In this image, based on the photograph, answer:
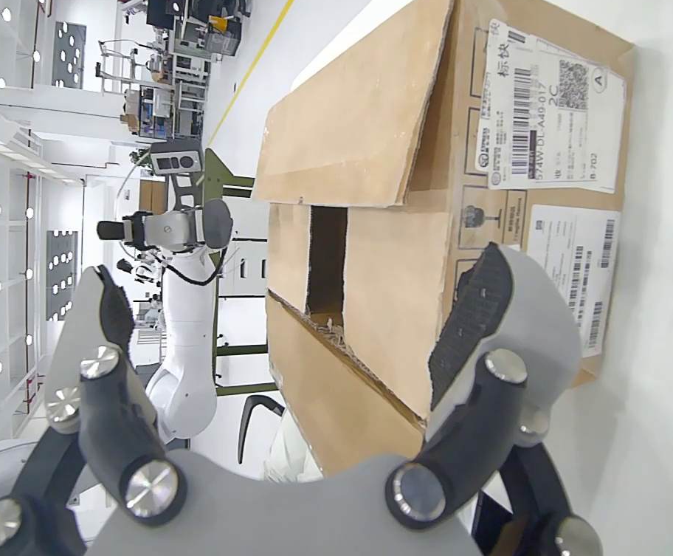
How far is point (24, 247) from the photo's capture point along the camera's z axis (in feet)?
19.88

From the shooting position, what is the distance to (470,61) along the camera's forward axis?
0.547 ft

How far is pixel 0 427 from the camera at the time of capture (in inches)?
206.00

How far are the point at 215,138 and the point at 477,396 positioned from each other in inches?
215.31

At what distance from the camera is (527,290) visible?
0.09 metres

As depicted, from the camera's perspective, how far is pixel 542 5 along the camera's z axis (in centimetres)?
17.6

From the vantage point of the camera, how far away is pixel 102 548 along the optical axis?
0.161ft

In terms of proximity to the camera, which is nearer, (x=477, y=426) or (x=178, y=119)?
(x=477, y=426)

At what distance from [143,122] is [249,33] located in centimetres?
307.7

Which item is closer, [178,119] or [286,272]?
[286,272]

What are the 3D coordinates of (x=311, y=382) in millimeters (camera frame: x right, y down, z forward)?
(-27, 99, 337)

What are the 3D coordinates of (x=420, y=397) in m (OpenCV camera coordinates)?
(0.045, 0.067, 0.204)

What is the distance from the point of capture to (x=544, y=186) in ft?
0.68

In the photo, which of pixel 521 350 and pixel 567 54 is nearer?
pixel 521 350

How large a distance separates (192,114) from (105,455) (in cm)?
666.3

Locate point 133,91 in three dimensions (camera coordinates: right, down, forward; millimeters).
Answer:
(-3452, -3141, 5286)

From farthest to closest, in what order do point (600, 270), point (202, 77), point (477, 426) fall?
point (202, 77), point (600, 270), point (477, 426)

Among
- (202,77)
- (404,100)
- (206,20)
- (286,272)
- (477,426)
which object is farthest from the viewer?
(202,77)

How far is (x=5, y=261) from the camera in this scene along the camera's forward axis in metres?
5.63

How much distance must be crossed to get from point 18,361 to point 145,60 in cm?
589.7

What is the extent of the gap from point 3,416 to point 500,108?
808.4 centimetres

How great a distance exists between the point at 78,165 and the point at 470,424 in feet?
26.28

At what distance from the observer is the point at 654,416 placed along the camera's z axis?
0.23 metres
